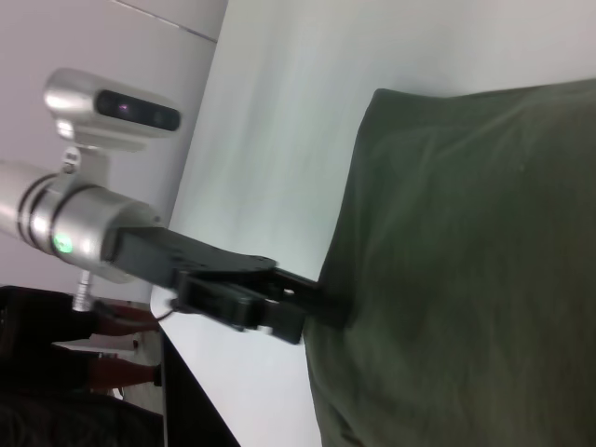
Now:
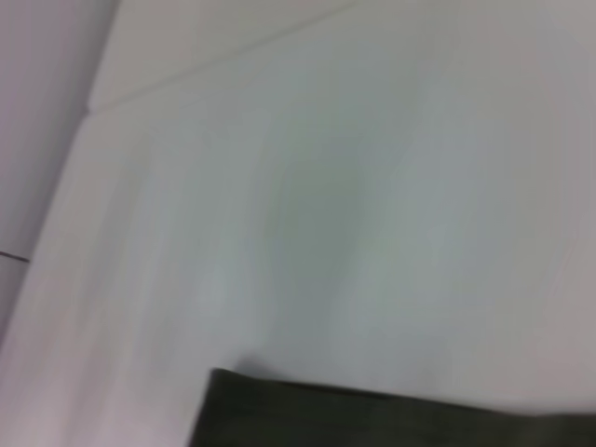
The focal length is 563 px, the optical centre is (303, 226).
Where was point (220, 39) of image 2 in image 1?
out of view
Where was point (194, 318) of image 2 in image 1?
[365, 52]
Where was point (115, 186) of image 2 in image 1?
out of view
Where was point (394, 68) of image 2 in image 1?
out of view
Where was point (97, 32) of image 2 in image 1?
out of view
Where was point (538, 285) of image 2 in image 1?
out of view
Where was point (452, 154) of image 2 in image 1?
out of view
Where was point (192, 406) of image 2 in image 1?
[361, 125]
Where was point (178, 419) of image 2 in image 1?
[348, 138]
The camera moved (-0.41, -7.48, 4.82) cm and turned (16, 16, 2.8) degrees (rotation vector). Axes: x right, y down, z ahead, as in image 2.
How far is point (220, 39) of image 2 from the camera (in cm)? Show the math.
In image 1: out of view, so can't triangulate
Depth ≈ 54.6 cm
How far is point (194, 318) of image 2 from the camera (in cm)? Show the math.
In image 1: (365, 52)
Lens distortion: small
With the camera's turn undone = (365, 52) rotated by (-16, -16, -2.8) degrees = (202, 216)
Disparity in y = 216 − 318 = -102 px
Pixels from centre = 216 − 226 = -10 px
Depth = (focal length × move down − pixels from centre × move ahead) ÷ disparity = (563 × (-7.48) − (-10) × 4.82) ÷ (-102) = (-4211.24 − (-48.2)) ÷ (-102) = -4163.04 ÷ (-102) = 40.8 cm
